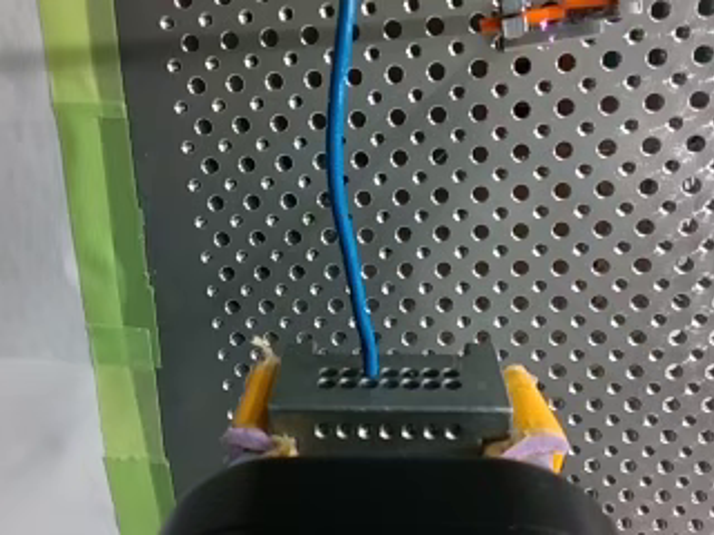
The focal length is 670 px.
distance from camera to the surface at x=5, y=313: 41.7 centimeters
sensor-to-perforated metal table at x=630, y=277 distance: 34.1 centimeters
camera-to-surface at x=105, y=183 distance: 37.3 centimeters
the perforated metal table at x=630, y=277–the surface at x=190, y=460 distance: 28.4 centimeters
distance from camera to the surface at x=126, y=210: 37.6 centimeters
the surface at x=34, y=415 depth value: 43.8 centimeters
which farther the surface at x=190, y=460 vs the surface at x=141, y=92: The surface at x=190, y=460
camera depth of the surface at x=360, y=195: 35.5 centimeters
